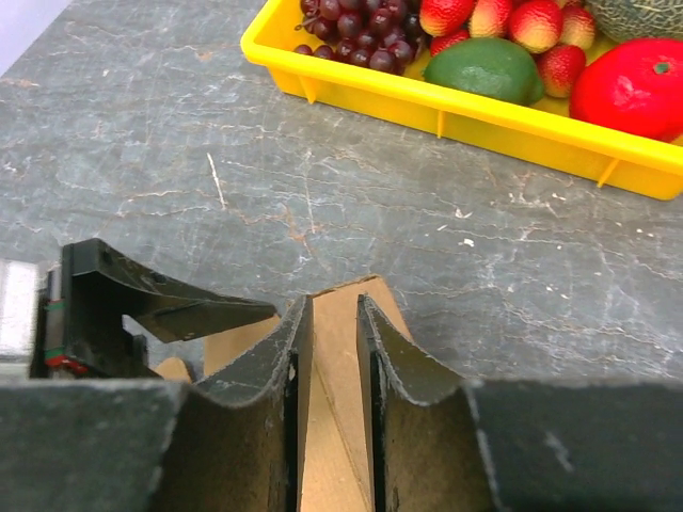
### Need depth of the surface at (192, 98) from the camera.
43.3 cm

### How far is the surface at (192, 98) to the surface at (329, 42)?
15.4 cm

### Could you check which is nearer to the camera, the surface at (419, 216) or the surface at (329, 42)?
the surface at (419, 216)

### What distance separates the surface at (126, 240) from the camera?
38.1 cm

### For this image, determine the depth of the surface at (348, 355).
20.2 cm

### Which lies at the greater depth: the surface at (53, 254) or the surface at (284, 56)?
the surface at (53, 254)

